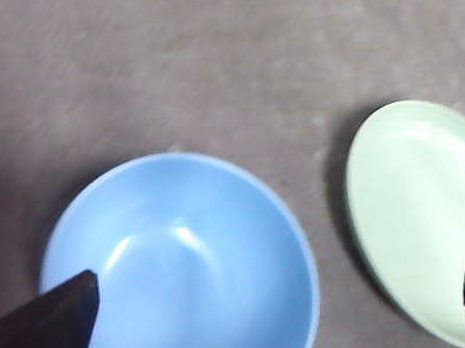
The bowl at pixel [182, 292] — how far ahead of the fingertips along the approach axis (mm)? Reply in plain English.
The along-axis distance from the fingertips to the bowl at pixel [182, 292] works out to 153 millimetres.
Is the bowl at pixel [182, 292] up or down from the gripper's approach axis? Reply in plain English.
In gripper coordinates, pointing straight at the bowl at pixel [182, 292] requires the gripper to move down.
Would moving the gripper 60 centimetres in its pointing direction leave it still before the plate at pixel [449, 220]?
no
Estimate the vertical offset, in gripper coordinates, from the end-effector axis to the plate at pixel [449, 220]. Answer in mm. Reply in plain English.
The TCP, moving up or down in the gripper's own frame to center on the plate at pixel [449, 220], needs to go 128 millimetres down.
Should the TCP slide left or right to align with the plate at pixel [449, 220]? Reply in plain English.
The lateral correction needed for the plate at pixel [449, 220] is to the right.
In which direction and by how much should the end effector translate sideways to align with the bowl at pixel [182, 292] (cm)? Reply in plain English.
I need to move sideways to line up with the bowl at pixel [182, 292], and the move is 5.9 centimetres left.
